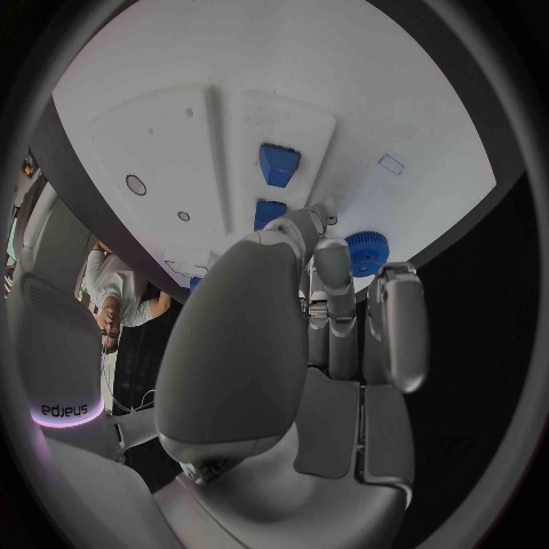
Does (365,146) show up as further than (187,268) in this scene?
No

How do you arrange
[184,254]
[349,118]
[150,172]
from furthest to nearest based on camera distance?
1. [184,254]
2. [150,172]
3. [349,118]

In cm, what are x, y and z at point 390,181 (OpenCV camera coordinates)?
(8.2, -5.5, 8.5)

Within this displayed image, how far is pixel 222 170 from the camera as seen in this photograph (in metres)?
0.097

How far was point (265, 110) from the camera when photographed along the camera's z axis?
59mm

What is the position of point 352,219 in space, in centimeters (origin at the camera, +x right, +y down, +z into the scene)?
(6.7, -4.0, 12.3)

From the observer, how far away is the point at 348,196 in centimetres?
10.4

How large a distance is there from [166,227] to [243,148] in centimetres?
12.2

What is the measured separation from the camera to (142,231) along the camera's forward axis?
6.34 inches

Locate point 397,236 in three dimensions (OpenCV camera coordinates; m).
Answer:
(0.125, -0.033, 0.128)

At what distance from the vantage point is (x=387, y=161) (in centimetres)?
7.5

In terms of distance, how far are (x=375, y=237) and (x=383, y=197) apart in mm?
37

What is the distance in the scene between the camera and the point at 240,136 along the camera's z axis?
0.071m

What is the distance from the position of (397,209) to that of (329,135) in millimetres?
86

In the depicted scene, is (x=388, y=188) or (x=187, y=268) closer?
(x=388, y=188)

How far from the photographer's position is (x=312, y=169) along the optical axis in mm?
84

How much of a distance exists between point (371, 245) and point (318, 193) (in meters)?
0.068

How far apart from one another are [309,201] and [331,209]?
0.018 m

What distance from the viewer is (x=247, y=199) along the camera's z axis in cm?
10.9

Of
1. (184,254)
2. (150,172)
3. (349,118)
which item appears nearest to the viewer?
(349,118)

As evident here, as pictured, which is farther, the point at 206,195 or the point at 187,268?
the point at 187,268

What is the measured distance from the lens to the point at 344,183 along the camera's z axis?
96 mm

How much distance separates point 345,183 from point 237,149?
0.075m
